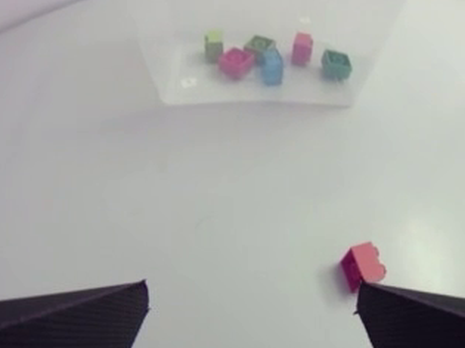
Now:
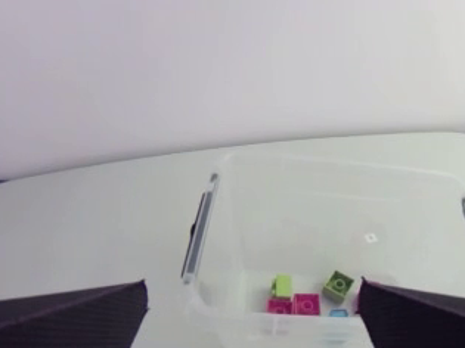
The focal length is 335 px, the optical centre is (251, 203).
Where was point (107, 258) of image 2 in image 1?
[53, 62]
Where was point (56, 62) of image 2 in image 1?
out of view
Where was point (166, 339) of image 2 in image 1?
[102, 101]
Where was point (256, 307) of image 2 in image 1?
[192, 64]
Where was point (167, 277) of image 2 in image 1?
[107, 60]
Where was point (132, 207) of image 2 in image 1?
[78, 26]
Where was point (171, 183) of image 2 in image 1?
[116, 5]
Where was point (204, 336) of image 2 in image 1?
[139, 92]
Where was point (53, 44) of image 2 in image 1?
out of view
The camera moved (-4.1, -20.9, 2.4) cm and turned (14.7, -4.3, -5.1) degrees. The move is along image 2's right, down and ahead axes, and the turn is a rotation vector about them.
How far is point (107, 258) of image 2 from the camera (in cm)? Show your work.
In image 1: (53, 62)
Lens distortion: too large to triangulate
Depth ≈ 45.9 cm
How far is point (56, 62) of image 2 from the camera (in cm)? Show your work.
In image 1: out of view, so can't triangulate
Depth ≈ 45.1 cm
